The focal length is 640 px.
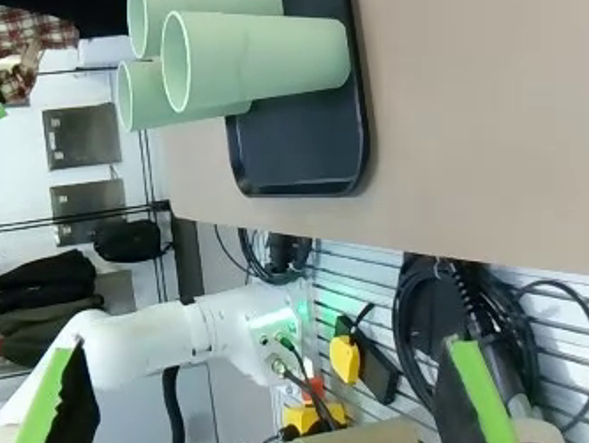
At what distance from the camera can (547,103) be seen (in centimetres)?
37.8

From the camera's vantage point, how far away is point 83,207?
431.1 centimetres

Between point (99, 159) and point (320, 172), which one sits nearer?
point (320, 172)

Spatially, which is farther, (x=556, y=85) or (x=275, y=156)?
(x=275, y=156)

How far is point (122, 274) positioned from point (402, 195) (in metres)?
4.211

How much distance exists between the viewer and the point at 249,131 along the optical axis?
81.5 cm

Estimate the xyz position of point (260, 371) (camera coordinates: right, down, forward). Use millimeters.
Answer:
(-57, 258, 1078)

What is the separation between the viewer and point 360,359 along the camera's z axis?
0.906 m

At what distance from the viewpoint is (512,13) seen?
388 mm

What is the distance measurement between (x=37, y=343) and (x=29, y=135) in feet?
4.698

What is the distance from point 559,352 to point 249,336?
583 mm

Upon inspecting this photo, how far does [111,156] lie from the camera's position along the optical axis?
4.404 meters

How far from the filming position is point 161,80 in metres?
0.728

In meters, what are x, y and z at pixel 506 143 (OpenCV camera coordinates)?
(0.145, -0.051, 0.416)

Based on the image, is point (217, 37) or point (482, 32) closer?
point (482, 32)

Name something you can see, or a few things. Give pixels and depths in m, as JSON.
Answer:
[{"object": "cups", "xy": [254, 62], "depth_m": 0.520}]

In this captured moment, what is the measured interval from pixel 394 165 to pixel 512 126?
0.480ft

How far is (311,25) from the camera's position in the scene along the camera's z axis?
55.2 cm
